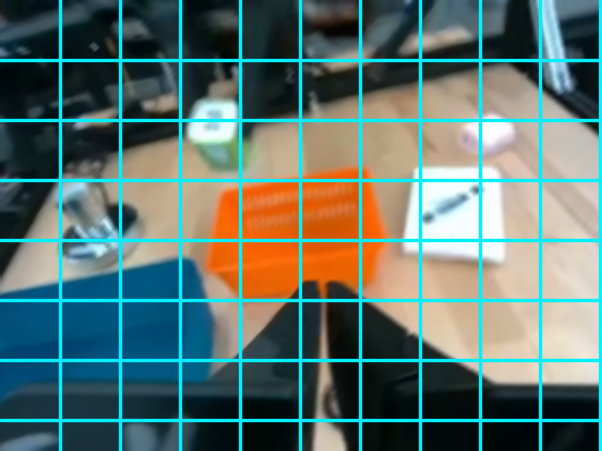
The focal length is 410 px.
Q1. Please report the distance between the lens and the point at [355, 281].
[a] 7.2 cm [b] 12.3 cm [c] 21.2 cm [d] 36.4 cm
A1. [d] 36.4 cm

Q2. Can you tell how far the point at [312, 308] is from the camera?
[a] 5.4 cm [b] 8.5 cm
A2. [b] 8.5 cm

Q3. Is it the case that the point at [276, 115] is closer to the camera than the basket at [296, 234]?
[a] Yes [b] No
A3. [b] No

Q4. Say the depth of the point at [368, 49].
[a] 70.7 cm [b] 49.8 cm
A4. [a] 70.7 cm

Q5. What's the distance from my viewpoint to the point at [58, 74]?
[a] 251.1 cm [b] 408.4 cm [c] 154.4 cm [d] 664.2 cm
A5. [a] 251.1 cm

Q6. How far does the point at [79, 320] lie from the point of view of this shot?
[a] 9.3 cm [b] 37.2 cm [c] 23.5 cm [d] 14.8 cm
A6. [b] 37.2 cm

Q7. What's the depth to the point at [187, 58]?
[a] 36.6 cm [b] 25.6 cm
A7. [b] 25.6 cm

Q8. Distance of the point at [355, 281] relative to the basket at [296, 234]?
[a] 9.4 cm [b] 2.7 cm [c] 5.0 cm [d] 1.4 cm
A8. [a] 9.4 cm

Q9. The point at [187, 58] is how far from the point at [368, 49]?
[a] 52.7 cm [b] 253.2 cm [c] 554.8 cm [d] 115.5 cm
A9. [a] 52.7 cm

